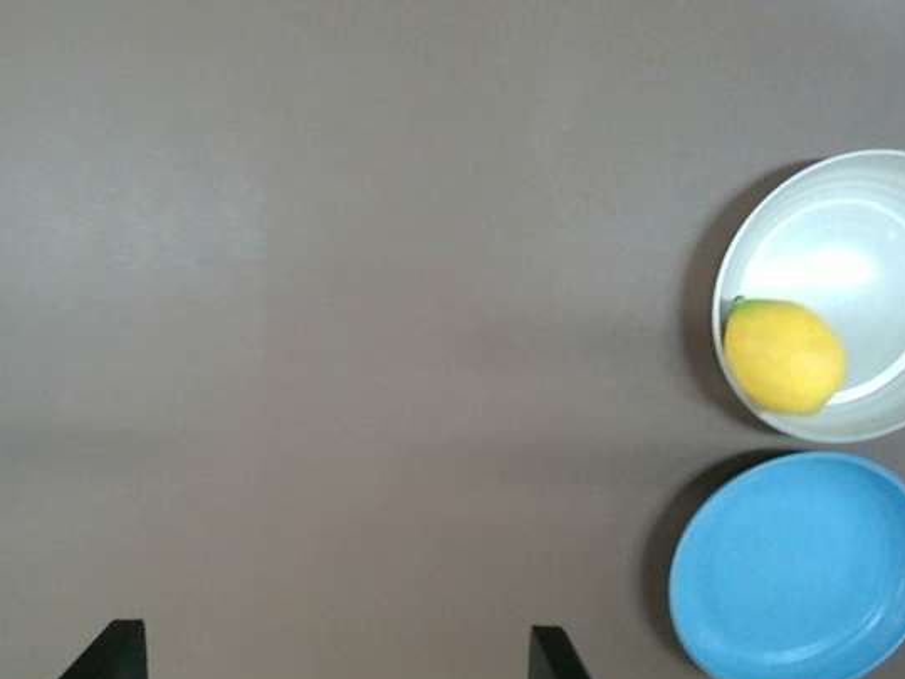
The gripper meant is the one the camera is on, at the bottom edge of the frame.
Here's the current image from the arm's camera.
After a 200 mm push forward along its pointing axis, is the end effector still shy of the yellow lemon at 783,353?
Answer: Yep
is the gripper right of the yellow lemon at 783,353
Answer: Nope
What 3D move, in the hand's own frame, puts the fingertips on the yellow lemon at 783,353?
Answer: 274 mm right; 76 mm up; 267 mm forward
